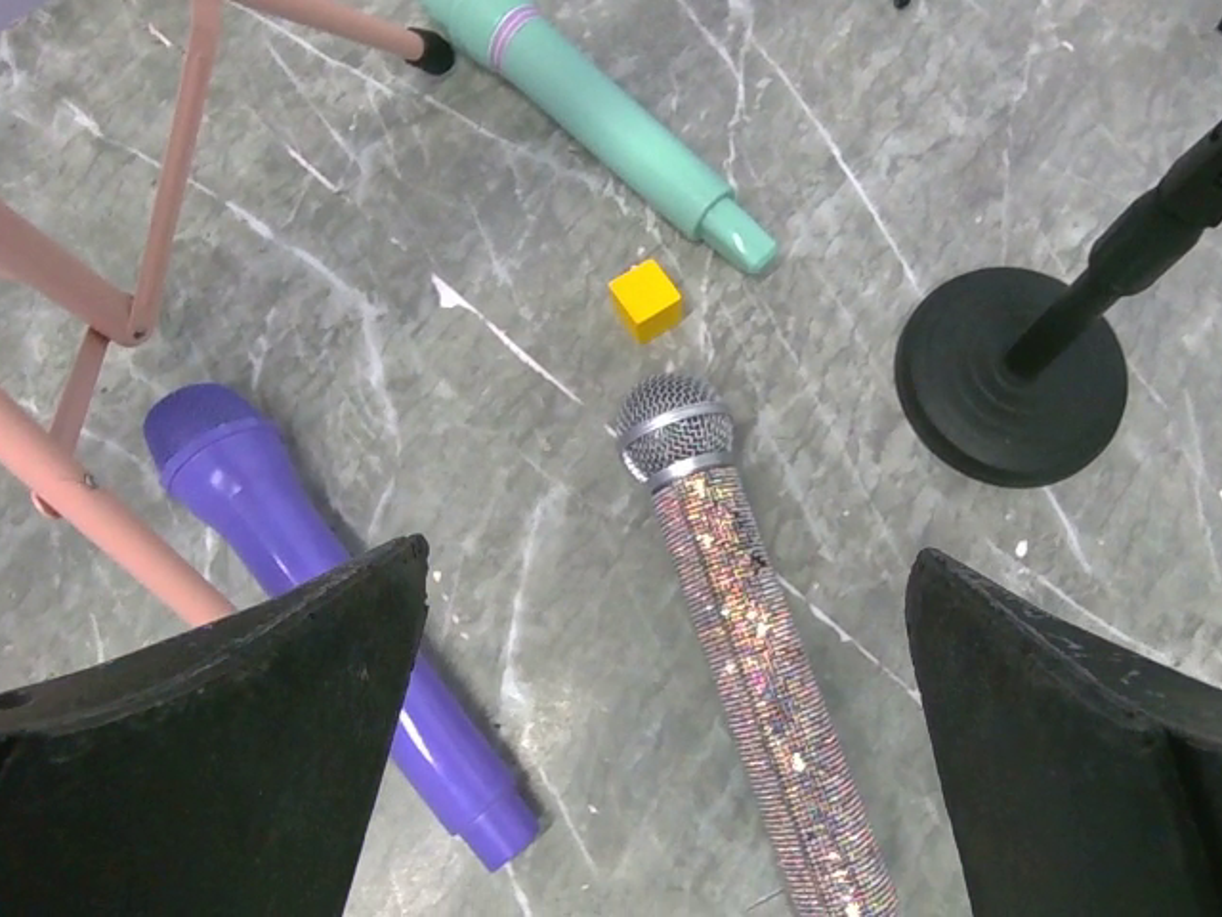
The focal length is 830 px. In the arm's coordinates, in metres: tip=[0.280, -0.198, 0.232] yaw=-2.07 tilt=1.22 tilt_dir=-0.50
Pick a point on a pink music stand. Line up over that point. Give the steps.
Pink music stand: pixel (90, 511)
Going straight down, the gripper lands at: (670, 668)
Error right in the image ≈ -0.170 m
Error up in the image ≈ 0.029 m
Image right, in the arm's axes = (cos(yaw), sin(yaw)) = (cos(-2.07), sin(-2.07)) = (-0.479, -0.878)
Image up, in the arm's axes = (-sin(yaw), cos(yaw)) = (0.878, -0.479)
Move = error right · image right + error up · image up = -0.170 · (-0.479, -0.878) + 0.029 · (0.878, -0.479) = (0.107, 0.135) m
New position = tip + move = (0.280, -0.198) + (0.107, 0.135) = (0.387, -0.063) m
Length of the move = √(0.107² + 0.135²) = 0.172 m
Lined up before the move (within 0.02 m)? 0.172 ≥ 0.02, so no
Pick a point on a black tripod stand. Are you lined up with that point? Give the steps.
Black tripod stand: pixel (1012, 367)
Going straight down, the gripper lands at: (670, 668)
Error right in the image ≈ 0.155 m
Error up in the image ≈ 0.136 m
Image right, in the arm's axes = (cos(yaw), sin(yaw)) = (cos(-2.07), sin(-2.07)) = (-0.479, -0.878)
Image up, in the arm's axes = (-sin(yaw), cos(yaw)) = (0.878, -0.479)
Move = error right · image right + error up · image up = 0.155 · (-0.479, -0.878) + 0.136 · (0.878, -0.479) = (0.045, -0.201) m
New position = tip + move = (0.280, -0.198) + (0.045, -0.201) = (0.325, -0.399) m
Length of the move = √(0.045² + (-0.201)²) = 0.206 m
Lined up (within 0.02 m)? 0.206 ≥ 0.02, so no
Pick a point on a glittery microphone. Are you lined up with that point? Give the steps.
Glittery microphone: pixel (674, 425)
Going straight down, the gripper lands at: (670, 668)
Error right in the image ≈ -0.001 m
Error up in the image ≈ 0.091 m
Image right, in the arm's axes = (cos(yaw), sin(yaw)) = (cos(-2.07), sin(-2.07)) = (-0.479, -0.878)
Image up, in the arm's axes = (-sin(yaw), cos(yaw)) = (0.878, -0.479)
Move = error right · image right + error up · image up = -0.001 · (-0.479, -0.878) + 0.091 · (0.878, -0.479) = (0.080, -0.043) m
New position = tip + move = (0.280, -0.198) + (0.080, -0.043) = (0.360, -0.241) m
Length of the move = √(0.080² + (-0.043)²) = 0.091 m
Lined up (within 0.02 m)? 0.091 ≥ 0.02, so no
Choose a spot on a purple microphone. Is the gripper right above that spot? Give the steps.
Purple microphone: pixel (214, 440)
Going straight down, the gripper lands at: (670, 668)
Error right in the image ≈ -0.185 m
Error up in the image ≈ 0.080 m
Image right, in the arm's axes = (cos(yaw), sin(yaw)) = (cos(-2.07), sin(-2.07)) = (-0.479, -0.878)
Image up, in the arm's axes = (-sin(yaw), cos(yaw)) = (0.878, -0.479)
Move = error right · image right + error up · image up = -0.185 · (-0.479, -0.878) + 0.080 · (0.878, -0.479) = (0.159, 0.124) m
New position = tip + move = (0.280, -0.198) + (0.159, 0.124) = (0.439, -0.074) m
Length of the move = √(0.159² + 0.124²) = 0.202 m
Lined up (within 0.02 m)? 0.202 ≥ 0.02, so no
